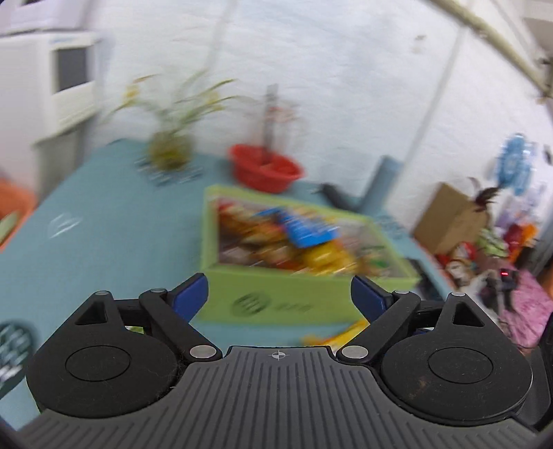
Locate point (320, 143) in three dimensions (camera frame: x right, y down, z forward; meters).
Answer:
(0.112, -0.209, 0.723)

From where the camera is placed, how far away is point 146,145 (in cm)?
60.2

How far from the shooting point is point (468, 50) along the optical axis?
58.9 cm

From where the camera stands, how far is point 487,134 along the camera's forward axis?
0.792 metres

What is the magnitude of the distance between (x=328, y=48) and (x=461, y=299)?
0.689 meters

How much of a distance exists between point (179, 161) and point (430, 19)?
85.7 centimetres

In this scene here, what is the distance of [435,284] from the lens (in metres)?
0.509

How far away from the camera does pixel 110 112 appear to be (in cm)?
54.9

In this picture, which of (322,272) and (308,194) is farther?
(308,194)

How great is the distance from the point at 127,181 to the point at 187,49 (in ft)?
1.194

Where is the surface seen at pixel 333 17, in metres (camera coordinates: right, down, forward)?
(0.135, -0.526, 0.522)

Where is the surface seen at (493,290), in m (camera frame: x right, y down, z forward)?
(0.722, 0.255, 0.629)

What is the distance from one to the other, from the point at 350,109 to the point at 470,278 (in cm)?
72.1

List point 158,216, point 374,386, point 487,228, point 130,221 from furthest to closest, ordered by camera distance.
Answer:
1. point 487,228
2. point 158,216
3. point 130,221
4. point 374,386

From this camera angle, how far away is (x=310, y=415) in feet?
0.132

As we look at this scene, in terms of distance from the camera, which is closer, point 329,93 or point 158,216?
point 158,216

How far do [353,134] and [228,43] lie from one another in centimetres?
44.1

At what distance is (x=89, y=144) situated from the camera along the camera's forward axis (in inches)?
22.62

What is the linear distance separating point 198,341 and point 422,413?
6.1 centimetres

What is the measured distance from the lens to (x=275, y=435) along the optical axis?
3.5 centimetres

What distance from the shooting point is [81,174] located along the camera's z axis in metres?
0.391

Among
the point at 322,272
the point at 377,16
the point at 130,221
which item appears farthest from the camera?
the point at 377,16

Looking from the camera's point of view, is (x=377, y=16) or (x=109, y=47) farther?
(x=377, y=16)
